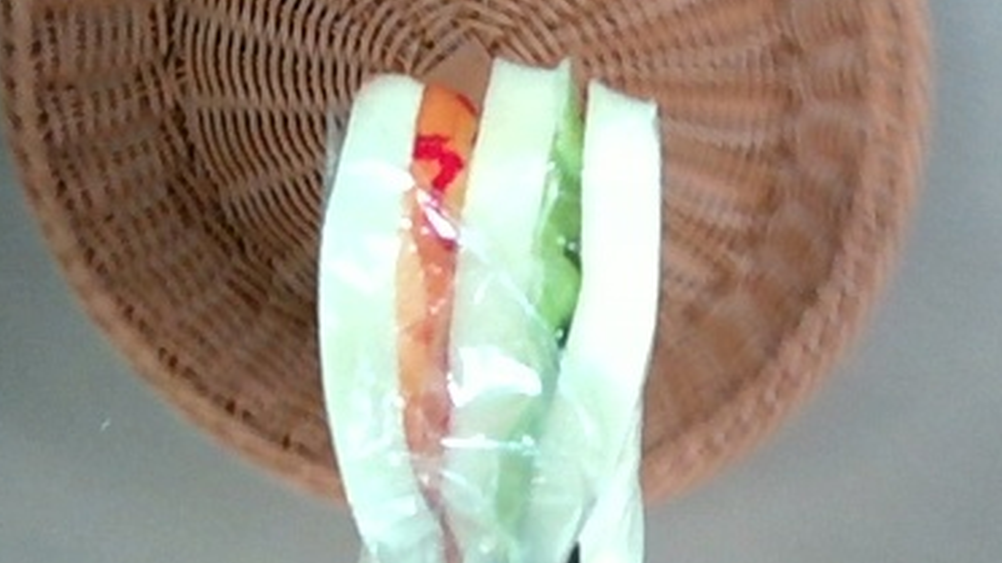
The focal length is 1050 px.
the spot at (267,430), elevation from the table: 2.0 in
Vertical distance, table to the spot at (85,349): 0.0 in
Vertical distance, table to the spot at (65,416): 0.0 in
